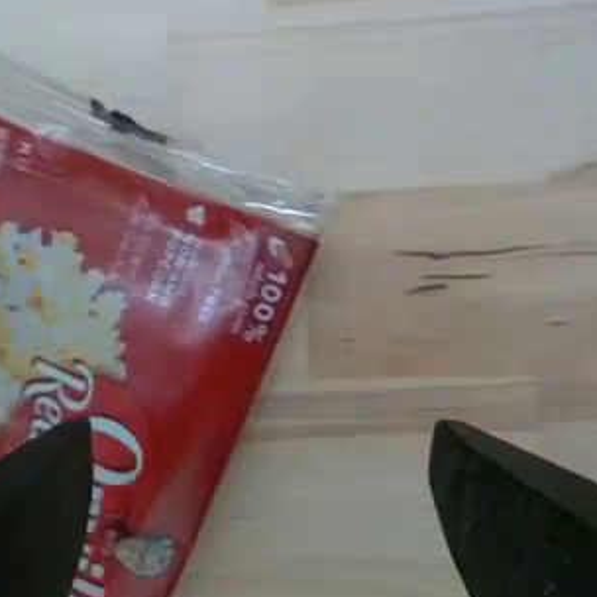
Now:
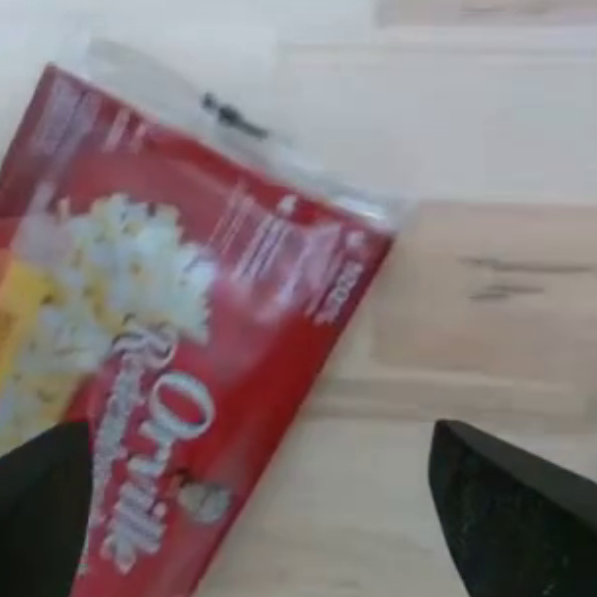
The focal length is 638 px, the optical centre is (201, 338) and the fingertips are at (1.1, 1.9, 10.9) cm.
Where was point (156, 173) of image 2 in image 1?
[46, 195]
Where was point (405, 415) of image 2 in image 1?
[355, 429]
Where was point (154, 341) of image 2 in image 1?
[68, 382]
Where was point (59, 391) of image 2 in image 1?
out of view
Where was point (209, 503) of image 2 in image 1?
[150, 555]
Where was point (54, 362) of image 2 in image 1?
out of view
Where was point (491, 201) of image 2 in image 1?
[417, 186]
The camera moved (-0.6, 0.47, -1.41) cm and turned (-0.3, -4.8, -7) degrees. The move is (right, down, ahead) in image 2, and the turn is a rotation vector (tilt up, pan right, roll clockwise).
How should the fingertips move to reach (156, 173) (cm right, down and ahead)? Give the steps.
Match in image 1: (46, 195)
Lens distortion: small
Corrected for the turn = (46, 195) rotated by (0.3, 4.8, 7) degrees = (120, 179)
Shift in x = 120 - 156 = -36 px
Pixels from centre = 120 - 201 = -81 px
Depth = (focal length * move right - pixels from centre * move ahead) / shift = (638 * (-0.6) - (-81) * (-1.41)) / (-36) = (-382.8 - 114.21) / (-36) = -497.01 / (-36) = 13.8 cm
Right of the camera = (x - centre x) * depth / focal length = (156 - 201) * 13.8 / 638 = -1.0 cm
Down from the camera = (y - centre y) * depth / focal length = (173 - 338) * 13.8 / 638 = -3.6 cm
From the fingertips = (right, down, depth) - fingertips = (-1.0, -3.6, 13.8) - (1.1, 1.9, 10.9) = (-2.1, -5.5, 2.9) cm
Would closing now pinch that exact spot? no
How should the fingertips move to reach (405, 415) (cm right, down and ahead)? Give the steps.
Match in image 1: (355, 429)
Lens distortion: small
Corrected for the turn = (355, 429) rotated by (0.3, 4.8, 7) degrees = (400, 449)
Shift in y = 449 - 415 = 34 px
Pixels from centre = 449 - 338 = 111 px
Depth = (focal length * move down - pixels from centre * move ahead) / shift = (638 * 0.47 - 111 * (-1.41)) / 34 = (299.86 - (-156.51)) / 34 = 456.37 / 34 = 13.4 cm
Right of the camera = (x - centre x) * depth / focal length = (405 - 201) * 13.4 / 638 = 4.3 cm
Down from the camera = (y - centre y) * depth / focal length = (415 - 338) * 13.4 / 638 = 1.6 cm
From the fingertips = (right, down, depth) - fingertips = (4.3, 1.6, 13.4) - (1.1, 1.9, 10.9) = (3.2, -0.3, 2.5) cm
Would closing now pinch that exact spot? no
